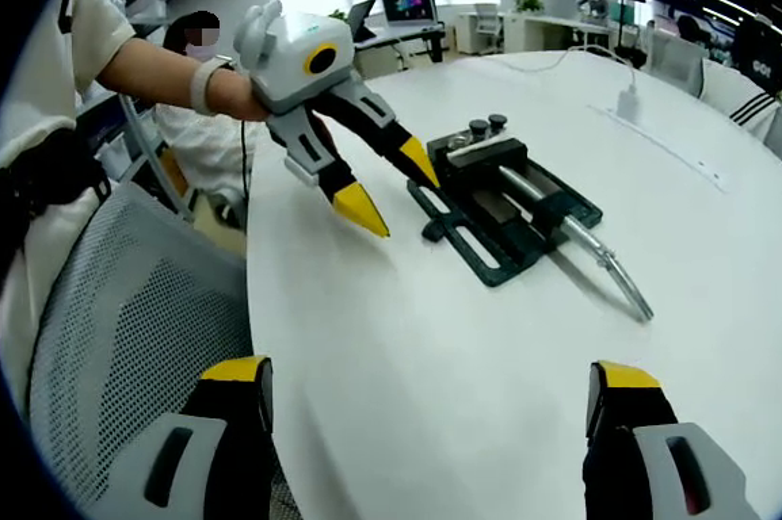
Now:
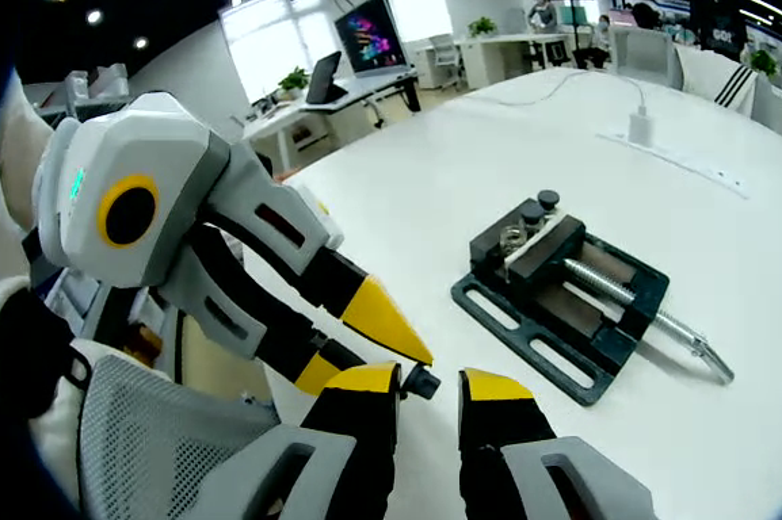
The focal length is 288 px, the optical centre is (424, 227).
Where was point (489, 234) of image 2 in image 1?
[444, 140]
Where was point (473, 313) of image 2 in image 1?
[417, 197]
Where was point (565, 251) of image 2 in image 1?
[502, 160]
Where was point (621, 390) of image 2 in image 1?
[524, 283]
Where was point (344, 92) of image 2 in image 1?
[373, 35]
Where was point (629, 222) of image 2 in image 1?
[583, 168]
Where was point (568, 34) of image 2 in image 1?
[613, 30]
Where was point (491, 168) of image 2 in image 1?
[478, 111]
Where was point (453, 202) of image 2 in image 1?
[436, 128]
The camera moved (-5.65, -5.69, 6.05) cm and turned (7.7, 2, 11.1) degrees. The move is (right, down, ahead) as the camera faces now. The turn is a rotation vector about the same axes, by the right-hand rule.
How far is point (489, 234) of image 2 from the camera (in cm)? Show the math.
Match in image 1: (444, 140)
Lens distortion: small
With the camera's turn undone = (444, 140) rotated by (-7.7, -2, -11.1) degrees = (421, 179)
Shift in x = 421 - 489 = -68 px
Pixels from centre = 421 - 424 = -3 px
Depth = (focal length * move right - pixels from centre * move ahead) / shift = (288 * (-5.65) - (-3) * 6.05) / (-68) = (-1627.2 - (-18.15)) / (-68) = -1609.05 / (-68) = 23.7 cm
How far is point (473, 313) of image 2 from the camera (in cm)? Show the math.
Match in image 1: (417, 197)
Lens distortion: small
With the camera's turn undone = (417, 197) rotated by (-7.7, -2, -11.1) degrees = (405, 238)
Shift in y = 238 - 313 = -75 px
Pixels from centre = 238 - 227 = 11 px
Depth = (focal length * move down - pixels from centre * move ahead) / shift = (288 * (-5.69) - 11 * 6.05) / (-75) = (-1638.72 - 66.55) / (-75) = -1705.27 / (-75) = 22.7 cm
